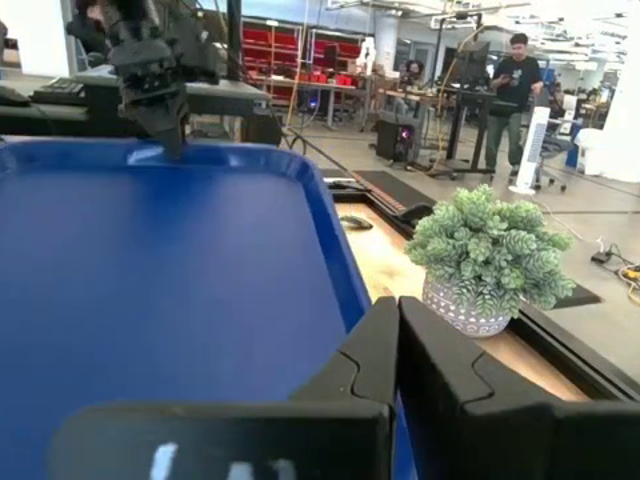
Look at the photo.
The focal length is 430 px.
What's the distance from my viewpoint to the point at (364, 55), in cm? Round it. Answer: 507 centimeters
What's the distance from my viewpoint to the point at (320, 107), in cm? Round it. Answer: 536 centimeters
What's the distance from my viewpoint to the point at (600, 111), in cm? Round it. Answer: 488 centimeters
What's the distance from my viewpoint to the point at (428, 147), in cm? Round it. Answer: 518 centimeters
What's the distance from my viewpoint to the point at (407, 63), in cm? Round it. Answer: 507 centimeters
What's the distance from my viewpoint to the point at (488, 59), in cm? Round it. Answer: 441 centimeters
